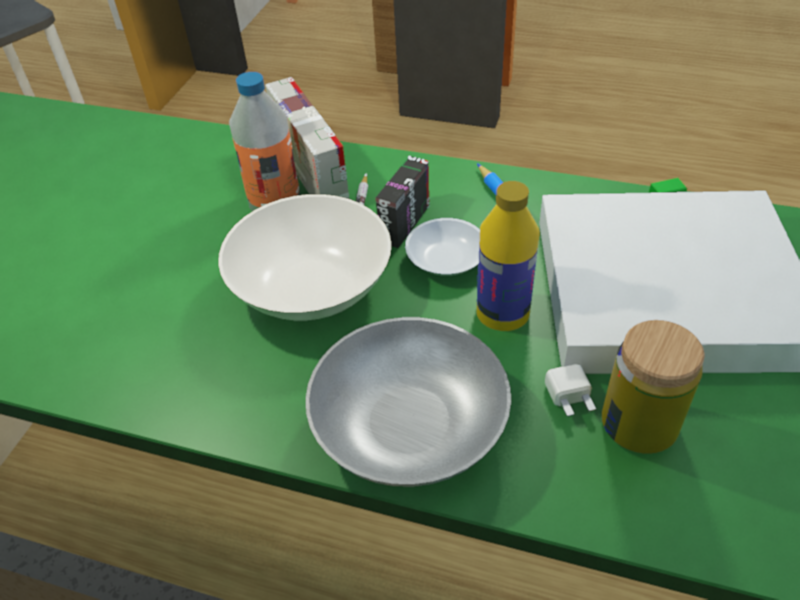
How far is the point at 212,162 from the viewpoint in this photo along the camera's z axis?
41.20 inches

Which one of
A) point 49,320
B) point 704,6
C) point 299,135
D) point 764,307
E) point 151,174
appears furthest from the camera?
point 704,6

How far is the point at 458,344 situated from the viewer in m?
0.76

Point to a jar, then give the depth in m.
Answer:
[652, 385], 0.636 m

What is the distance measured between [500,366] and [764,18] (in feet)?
8.31

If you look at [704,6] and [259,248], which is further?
[704,6]

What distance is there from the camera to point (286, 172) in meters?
0.93

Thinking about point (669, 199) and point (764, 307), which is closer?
point (764, 307)

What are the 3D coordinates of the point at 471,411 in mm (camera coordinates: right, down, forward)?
(69, 107, 734)

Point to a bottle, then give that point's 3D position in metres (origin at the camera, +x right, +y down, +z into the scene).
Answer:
(507,260), at (0.104, -0.038, 0.740)

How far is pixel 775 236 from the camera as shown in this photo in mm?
831

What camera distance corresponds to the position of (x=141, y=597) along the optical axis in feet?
1.46

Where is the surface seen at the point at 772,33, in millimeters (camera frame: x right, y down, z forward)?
(1275, -912, 2623)

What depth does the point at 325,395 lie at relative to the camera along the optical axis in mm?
734

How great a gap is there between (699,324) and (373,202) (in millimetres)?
422

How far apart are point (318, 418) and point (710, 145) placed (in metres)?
1.86

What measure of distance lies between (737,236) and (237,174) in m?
0.62

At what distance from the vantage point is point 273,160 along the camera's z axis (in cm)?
90.1

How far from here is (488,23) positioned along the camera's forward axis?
207.0cm
